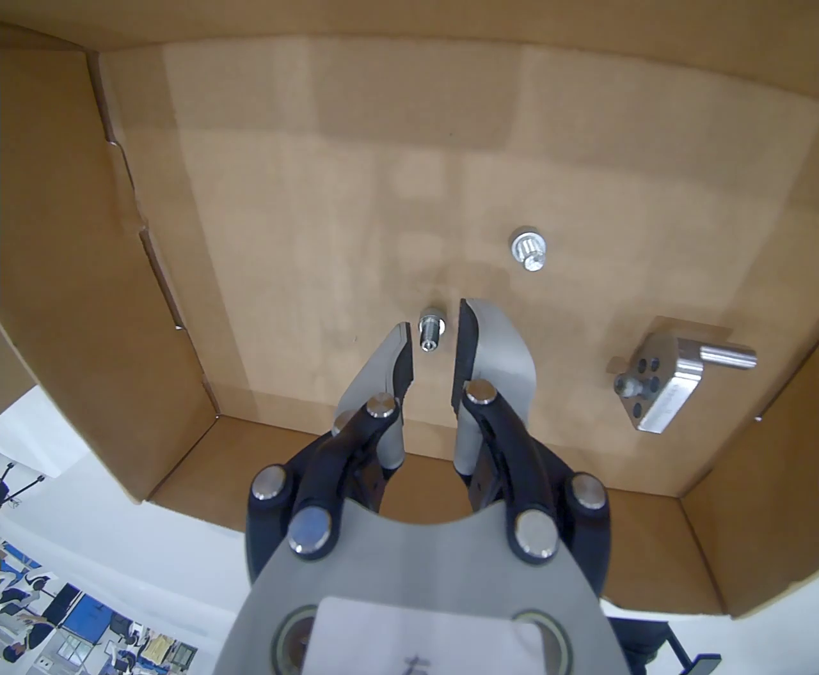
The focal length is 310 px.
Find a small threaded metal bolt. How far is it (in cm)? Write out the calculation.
Location: (527, 245)
Endpoints: (528, 227), (528, 270)
Span in pixels = 270 - 227 = 43 px
Real span ≈ 1.5 cm
Distance from the camera = focal length × real span / span in pixels = 310 × 1.5 / 43 = 10.8 cm
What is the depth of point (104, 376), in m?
0.124
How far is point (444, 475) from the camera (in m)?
0.182
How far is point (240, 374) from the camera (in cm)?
17.6
